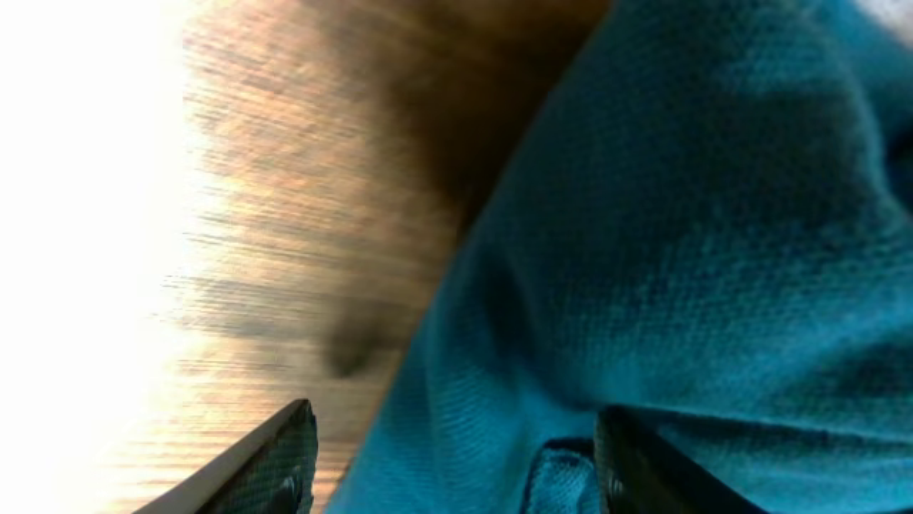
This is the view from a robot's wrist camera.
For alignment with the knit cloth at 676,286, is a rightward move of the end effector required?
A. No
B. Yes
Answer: B
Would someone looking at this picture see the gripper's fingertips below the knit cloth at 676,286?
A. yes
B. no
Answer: A
